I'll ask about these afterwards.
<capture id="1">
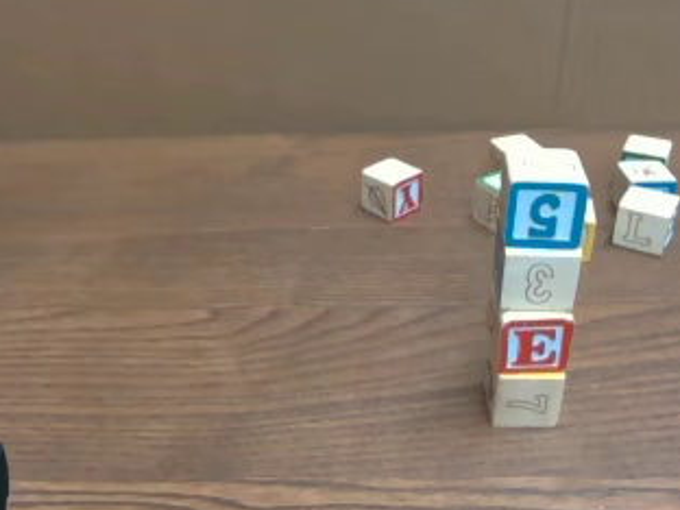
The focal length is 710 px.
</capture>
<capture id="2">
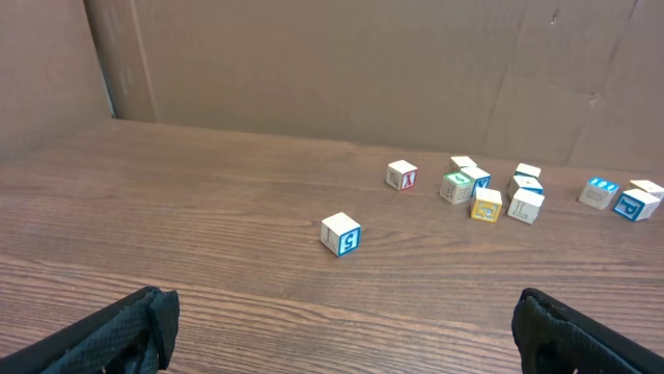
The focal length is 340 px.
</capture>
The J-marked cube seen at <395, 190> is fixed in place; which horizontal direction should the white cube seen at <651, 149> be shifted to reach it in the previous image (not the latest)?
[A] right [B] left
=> B
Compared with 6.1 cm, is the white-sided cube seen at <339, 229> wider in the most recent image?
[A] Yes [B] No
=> B
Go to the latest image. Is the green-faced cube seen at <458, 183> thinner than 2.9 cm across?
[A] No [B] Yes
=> A
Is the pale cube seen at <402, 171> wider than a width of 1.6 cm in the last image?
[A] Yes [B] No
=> A
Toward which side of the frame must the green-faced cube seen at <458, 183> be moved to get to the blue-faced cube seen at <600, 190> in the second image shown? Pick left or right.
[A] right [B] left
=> A
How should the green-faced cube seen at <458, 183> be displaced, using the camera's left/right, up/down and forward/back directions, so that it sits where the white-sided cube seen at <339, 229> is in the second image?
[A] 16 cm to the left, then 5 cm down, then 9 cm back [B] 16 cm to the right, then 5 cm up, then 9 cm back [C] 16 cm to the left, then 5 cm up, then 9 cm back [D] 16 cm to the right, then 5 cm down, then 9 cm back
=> A
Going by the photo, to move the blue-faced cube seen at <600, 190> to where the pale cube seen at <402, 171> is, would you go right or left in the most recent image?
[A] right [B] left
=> B
